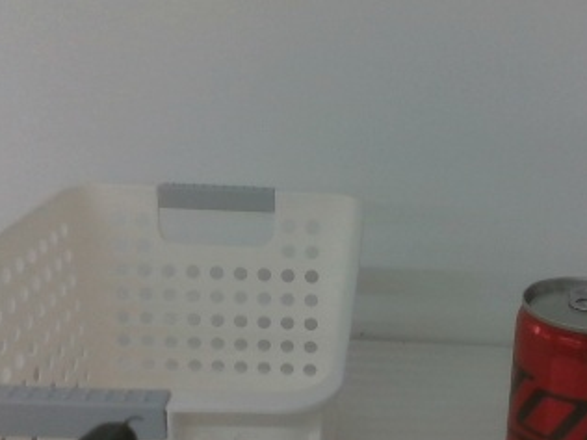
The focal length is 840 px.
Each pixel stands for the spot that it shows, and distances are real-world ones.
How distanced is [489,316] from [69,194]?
0.32 m

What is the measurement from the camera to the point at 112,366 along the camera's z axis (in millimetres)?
550

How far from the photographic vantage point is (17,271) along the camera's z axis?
1.463ft

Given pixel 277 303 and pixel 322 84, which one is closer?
pixel 277 303

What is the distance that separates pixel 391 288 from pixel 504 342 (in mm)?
97

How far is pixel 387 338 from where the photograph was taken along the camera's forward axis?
25.42 inches

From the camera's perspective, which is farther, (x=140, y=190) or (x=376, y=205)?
(x=376, y=205)

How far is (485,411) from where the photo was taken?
52.7 centimetres

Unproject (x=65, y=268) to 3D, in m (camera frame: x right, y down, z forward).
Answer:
(-0.130, 0.028, 0.501)

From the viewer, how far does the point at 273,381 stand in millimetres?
552

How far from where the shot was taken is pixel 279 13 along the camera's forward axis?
57.8cm

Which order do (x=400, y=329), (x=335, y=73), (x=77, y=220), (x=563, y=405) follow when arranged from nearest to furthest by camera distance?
(x=563, y=405) → (x=77, y=220) → (x=335, y=73) → (x=400, y=329)

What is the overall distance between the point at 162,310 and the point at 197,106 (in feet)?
0.50

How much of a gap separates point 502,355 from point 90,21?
371mm

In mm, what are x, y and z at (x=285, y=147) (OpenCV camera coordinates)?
(-6, -52, 608)

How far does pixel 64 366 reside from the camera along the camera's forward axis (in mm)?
497

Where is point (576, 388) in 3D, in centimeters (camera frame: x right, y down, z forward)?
(10.5, 6.3, 30.3)

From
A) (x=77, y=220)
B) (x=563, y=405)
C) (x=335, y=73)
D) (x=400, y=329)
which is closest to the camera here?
(x=563, y=405)

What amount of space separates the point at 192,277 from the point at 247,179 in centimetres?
11.0

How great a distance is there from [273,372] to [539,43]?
0.28 meters

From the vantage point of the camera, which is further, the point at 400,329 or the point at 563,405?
the point at 400,329

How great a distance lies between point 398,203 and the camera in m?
0.61

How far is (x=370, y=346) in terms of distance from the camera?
619mm
